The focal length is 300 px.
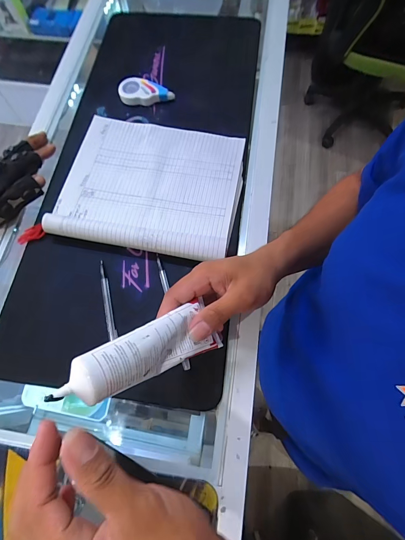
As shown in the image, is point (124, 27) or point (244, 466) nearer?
point (244, 466)

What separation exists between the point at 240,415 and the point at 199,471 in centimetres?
7.4

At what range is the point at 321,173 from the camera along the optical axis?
1.61 metres

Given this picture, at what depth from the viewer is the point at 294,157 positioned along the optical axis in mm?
1634

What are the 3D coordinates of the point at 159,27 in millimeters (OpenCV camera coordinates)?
(-84, -480, 588)

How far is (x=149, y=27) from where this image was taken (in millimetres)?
582

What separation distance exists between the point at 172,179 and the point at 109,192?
93 mm

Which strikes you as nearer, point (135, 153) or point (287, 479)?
point (135, 153)

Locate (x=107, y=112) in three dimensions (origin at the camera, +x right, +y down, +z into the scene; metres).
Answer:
(-0.155, -0.257, 0.484)

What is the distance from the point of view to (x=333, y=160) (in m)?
1.65

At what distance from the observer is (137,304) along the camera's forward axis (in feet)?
1.28

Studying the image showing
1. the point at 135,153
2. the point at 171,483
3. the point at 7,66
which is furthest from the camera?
the point at 7,66

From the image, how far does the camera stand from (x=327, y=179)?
159.1 cm

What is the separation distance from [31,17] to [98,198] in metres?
1.16

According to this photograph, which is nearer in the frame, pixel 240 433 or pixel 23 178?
pixel 240 433

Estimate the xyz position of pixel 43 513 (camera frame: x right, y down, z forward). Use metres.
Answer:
(-0.094, 0.144, 0.176)

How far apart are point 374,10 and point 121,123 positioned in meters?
1.45

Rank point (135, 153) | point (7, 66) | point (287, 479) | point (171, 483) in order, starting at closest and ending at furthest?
1. point (171, 483)
2. point (135, 153)
3. point (287, 479)
4. point (7, 66)

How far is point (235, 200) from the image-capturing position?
42.2cm

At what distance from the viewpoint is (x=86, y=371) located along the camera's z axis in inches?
8.69

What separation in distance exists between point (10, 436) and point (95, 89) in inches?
20.02

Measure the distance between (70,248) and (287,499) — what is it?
127.5 centimetres

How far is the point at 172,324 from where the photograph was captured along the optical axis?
0.27m
